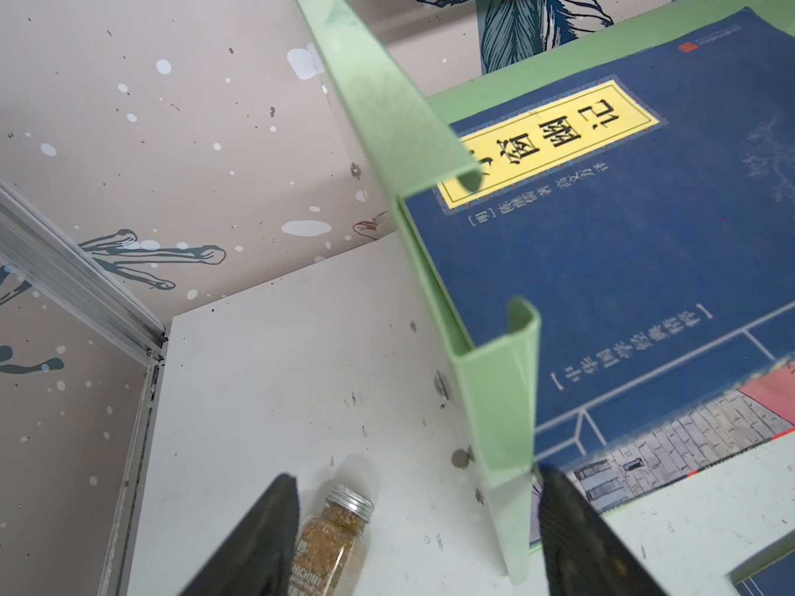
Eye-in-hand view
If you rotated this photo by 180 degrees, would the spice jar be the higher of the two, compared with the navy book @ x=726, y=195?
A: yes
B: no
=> A
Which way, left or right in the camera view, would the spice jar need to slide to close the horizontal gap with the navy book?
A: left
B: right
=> B
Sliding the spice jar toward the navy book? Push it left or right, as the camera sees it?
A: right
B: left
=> A
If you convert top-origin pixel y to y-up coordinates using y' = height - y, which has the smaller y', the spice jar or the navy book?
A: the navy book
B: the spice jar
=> B
